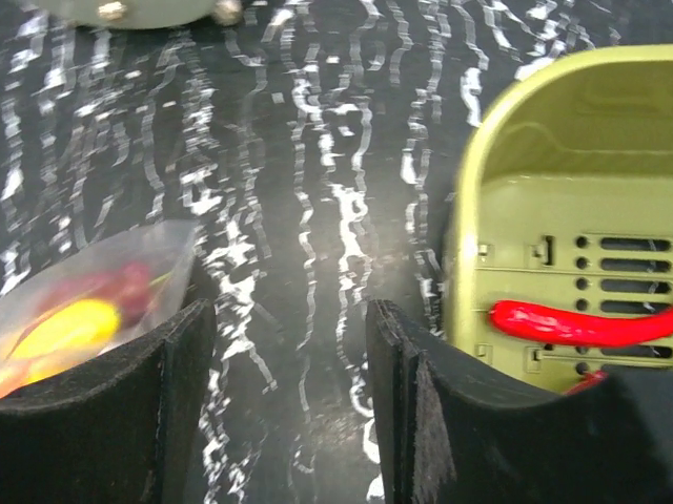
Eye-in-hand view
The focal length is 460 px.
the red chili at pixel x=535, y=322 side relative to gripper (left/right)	right
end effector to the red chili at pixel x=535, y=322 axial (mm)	80
